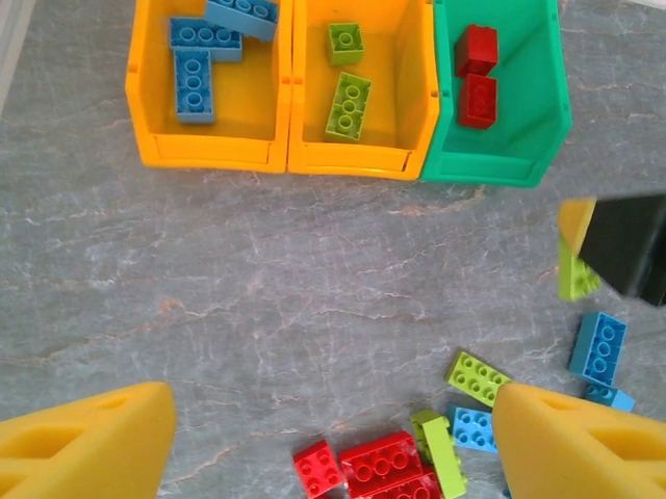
Which arrow key, left or right, moves a cursor on this image from the light blue lego at column 195, row 33 toward the blue brick at column 599, row 340?
Answer:
right
If someone said the light blue lego at column 195, row 33 is to the right of the blue brick at column 599, row 340 in this photo, would they be right?
Answer:
no
If detections are sorted by top-left-origin y in descending order, which comes first, the light blue lego at column 195, row 33 or the blue brick at column 599, row 340?
Answer:
the blue brick
